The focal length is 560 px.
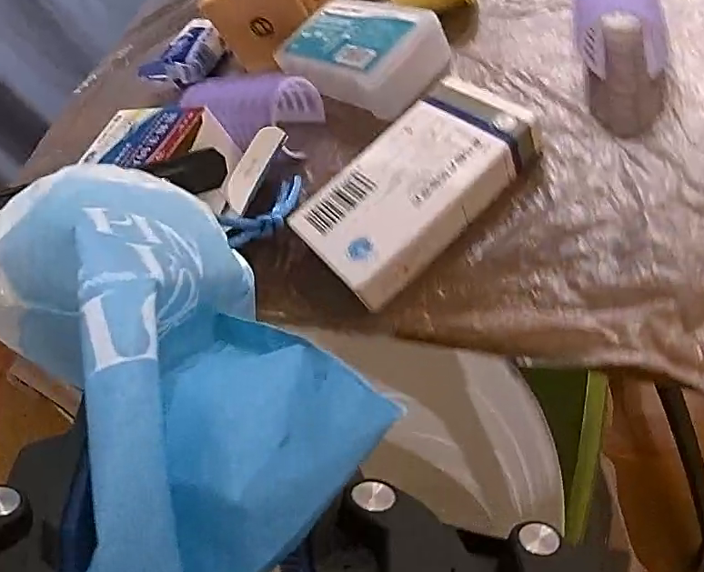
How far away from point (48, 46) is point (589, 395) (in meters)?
1.12

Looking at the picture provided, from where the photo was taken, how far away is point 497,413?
0.811ft

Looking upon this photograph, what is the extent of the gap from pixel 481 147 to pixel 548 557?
0.15 metres

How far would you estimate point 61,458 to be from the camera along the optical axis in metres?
0.08

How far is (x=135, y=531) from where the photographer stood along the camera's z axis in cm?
6.9

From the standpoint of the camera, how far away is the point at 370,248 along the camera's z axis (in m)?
0.20

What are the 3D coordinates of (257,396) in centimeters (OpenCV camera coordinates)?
(-1.6, 1.9, 9.5)

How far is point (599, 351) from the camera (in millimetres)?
159

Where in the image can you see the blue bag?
(158,378)

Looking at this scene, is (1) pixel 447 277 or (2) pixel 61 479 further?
(1) pixel 447 277

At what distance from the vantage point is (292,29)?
0.30 meters

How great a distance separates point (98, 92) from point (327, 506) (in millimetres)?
459

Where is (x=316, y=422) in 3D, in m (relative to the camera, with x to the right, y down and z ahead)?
(-0.005, 0.023, 0.092)

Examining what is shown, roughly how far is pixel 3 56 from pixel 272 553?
111.9 cm

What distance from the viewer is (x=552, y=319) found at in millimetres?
172

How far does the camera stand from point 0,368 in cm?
20.2

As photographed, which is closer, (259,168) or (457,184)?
(457,184)

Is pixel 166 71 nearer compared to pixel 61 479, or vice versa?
pixel 61 479
